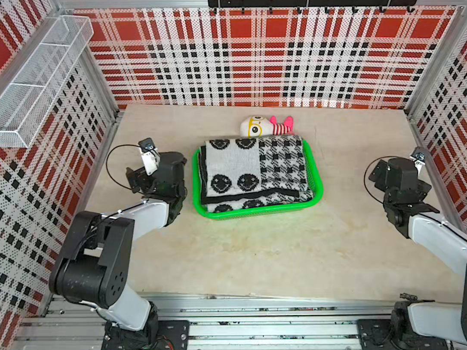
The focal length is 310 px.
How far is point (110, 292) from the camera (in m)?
0.460
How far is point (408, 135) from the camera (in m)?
1.168
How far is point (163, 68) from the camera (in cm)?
113.9
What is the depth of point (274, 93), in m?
1.263
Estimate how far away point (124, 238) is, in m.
0.479
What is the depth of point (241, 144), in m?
0.970
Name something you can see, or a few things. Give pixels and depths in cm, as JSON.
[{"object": "black hook rail", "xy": [382, 3], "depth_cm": 90.2}, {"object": "white wire mesh shelf", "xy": [15, 121], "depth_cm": 69.6}]
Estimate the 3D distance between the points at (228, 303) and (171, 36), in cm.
82.1
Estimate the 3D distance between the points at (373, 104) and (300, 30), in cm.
45.9
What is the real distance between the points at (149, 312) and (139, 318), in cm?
3.3
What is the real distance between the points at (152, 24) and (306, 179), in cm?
67.8
